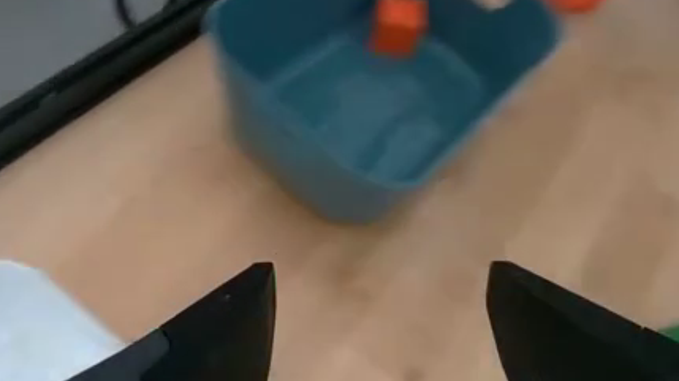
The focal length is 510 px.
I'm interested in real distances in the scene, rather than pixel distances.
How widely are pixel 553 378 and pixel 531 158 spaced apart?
31.4cm

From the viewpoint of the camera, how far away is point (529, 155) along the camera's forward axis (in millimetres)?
373

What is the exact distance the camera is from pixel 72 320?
0.591ft

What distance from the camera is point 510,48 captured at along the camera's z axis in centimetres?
36.1

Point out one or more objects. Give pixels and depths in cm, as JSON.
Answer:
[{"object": "red block", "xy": [399, 22], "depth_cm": 36.2}]

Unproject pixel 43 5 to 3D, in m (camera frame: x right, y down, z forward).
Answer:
(-0.775, -0.485, 1.331)

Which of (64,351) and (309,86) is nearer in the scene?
(64,351)

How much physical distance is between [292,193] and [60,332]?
0.151 metres

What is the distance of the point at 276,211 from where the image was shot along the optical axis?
1.004 feet

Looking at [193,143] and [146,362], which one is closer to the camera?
[146,362]

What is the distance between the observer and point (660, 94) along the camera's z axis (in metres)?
0.440

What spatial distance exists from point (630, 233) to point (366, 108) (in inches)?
8.07

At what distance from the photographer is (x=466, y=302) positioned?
0.306 meters

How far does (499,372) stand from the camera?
0.290m

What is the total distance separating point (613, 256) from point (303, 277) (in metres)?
0.213

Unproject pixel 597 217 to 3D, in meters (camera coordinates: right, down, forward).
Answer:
(0.180, 0.019, 0.360)

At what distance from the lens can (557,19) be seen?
0.329 meters

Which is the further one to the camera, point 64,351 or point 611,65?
point 611,65
